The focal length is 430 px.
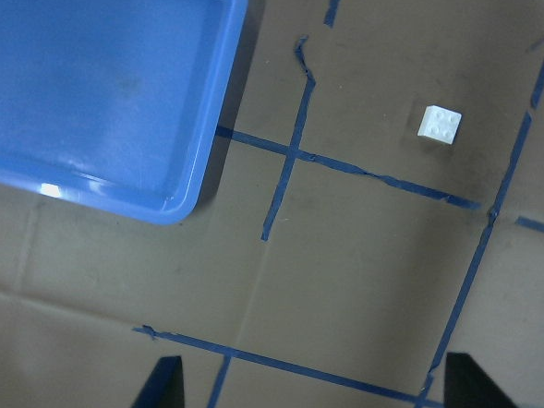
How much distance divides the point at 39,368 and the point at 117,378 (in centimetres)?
9.0

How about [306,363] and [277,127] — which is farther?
[306,363]

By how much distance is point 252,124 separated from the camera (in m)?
0.456

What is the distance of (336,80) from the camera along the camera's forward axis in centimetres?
45.2

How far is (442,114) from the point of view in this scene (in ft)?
1.435

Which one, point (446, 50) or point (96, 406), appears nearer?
point (446, 50)

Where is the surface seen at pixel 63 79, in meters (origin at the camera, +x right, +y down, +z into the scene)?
(-0.214, -0.127, 0.445)

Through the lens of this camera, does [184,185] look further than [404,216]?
No

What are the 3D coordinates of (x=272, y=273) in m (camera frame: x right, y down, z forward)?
(0.000, 0.078, 0.482)

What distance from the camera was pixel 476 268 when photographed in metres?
0.487

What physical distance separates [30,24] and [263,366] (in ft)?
1.450

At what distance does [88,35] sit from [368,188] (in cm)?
33.2

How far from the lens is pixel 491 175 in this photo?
471 millimetres

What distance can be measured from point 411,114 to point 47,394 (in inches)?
20.50

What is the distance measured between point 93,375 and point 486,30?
0.577m

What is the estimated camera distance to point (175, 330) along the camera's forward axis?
0.491 metres

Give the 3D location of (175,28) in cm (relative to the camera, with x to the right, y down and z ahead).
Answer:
(-9.8, -17.9, 44.1)

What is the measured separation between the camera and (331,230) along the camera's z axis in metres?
0.476

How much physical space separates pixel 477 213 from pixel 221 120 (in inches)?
11.84

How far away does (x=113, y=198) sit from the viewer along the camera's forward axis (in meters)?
0.442

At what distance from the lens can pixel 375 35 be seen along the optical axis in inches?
17.53
